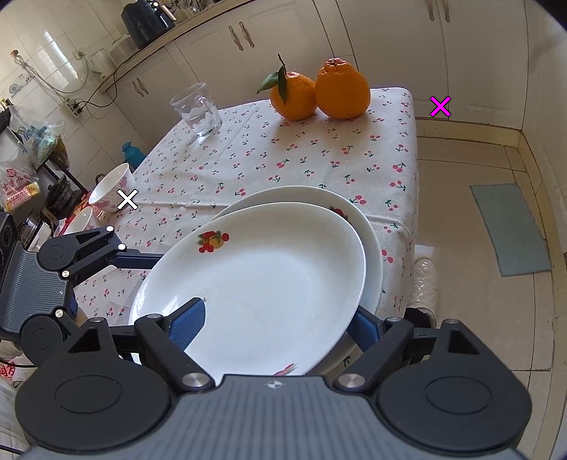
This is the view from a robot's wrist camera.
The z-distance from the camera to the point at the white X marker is 43.9cm.
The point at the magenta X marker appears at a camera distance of 84.2cm.
